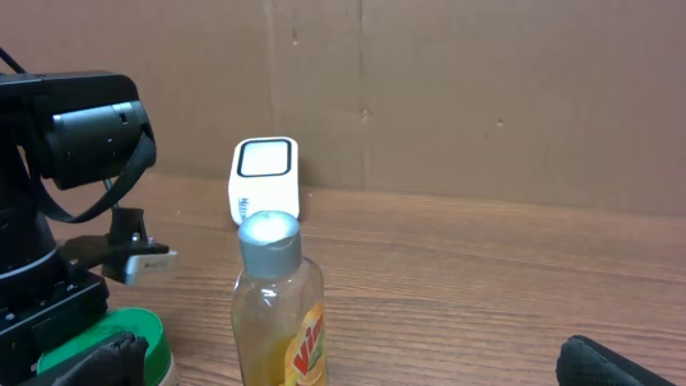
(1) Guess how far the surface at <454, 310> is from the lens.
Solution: 387 millimeters.
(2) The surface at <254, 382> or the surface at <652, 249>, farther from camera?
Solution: The surface at <652, 249>.
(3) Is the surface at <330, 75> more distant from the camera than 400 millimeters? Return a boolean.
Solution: True
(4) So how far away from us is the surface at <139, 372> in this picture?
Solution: 95 millimeters.
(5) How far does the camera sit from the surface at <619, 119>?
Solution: 505 millimeters.
